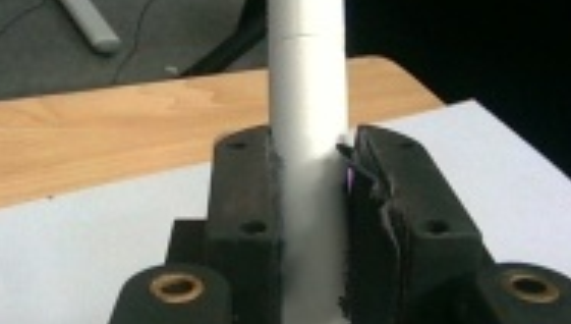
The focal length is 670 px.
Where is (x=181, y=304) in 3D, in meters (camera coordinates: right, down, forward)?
(-0.011, 0.015, 0.068)

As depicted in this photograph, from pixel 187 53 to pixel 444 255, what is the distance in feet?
5.463

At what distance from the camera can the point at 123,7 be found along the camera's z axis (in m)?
1.743

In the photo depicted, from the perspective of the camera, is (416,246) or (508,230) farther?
(508,230)

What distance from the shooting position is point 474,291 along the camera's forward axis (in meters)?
0.072

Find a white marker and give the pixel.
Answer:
[306,102]

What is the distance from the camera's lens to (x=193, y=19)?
1832mm

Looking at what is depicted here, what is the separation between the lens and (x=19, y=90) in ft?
4.372

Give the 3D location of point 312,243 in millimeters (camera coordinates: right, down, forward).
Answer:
(4, 12, 101)

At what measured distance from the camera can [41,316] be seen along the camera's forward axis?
0.876 feet

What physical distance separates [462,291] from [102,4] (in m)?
1.763

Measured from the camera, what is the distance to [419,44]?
1.237 m

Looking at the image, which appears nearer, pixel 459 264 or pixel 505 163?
pixel 459 264

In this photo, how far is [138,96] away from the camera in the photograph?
0.442 meters

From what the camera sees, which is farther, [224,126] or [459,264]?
[224,126]

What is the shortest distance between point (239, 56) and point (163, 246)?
4.035ft

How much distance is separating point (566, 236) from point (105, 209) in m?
0.326

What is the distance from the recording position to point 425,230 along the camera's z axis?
0.258ft
